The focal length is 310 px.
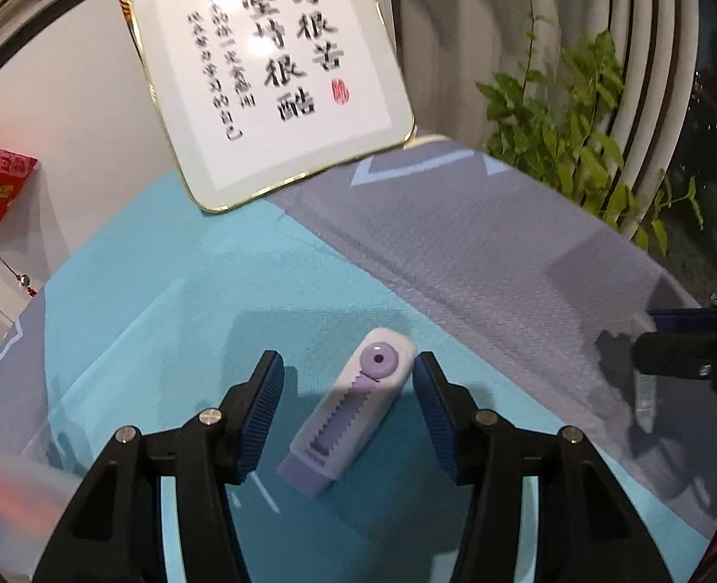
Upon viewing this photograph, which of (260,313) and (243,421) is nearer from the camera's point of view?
(243,421)

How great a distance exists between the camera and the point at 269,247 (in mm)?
185

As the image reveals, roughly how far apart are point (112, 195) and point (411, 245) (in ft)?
1.692

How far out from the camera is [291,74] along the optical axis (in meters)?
0.180

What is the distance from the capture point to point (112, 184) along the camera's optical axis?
0.366 meters

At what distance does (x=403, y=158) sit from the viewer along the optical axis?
0.224 metres

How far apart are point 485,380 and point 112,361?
0.222m

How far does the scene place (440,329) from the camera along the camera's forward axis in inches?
5.59

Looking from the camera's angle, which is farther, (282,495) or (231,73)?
(231,73)

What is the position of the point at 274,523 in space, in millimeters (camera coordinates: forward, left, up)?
(98, 35, -100)

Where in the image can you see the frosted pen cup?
(6,493)

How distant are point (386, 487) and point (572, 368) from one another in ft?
0.337

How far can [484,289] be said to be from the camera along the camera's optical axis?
0.151 meters

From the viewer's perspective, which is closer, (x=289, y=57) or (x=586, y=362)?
(x=586, y=362)

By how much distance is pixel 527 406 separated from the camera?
0.114 metres

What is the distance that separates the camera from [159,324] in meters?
0.161

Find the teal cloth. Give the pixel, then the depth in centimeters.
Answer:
(154,315), 16.6 centimeters

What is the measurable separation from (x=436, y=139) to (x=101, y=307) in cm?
31.6

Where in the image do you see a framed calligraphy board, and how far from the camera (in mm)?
[273,72], 175 mm

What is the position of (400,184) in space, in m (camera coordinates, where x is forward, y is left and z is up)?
(0.205, -0.030, 0.076)
